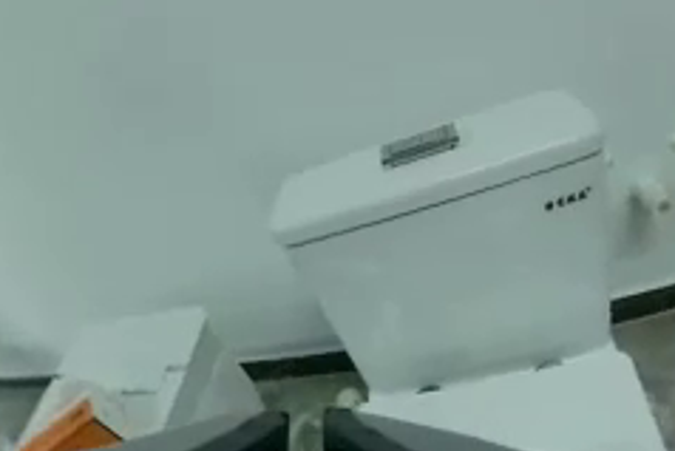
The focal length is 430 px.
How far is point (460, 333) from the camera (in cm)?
51.5
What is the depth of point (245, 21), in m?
0.696
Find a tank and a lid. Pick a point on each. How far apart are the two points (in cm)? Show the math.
Tank: at (452, 251), depth ≈ 44.8 cm
Lid: at (534, 134), depth ≈ 39.6 cm
Gap across the image ≈ 13.9 cm
Depth gap = 44.8 − 39.6 = 5.2 cm
Total distance = √(gap across the image² + depth gap²) = √(13.9² + 5.2²) = 14.8 cm
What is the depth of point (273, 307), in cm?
107.8
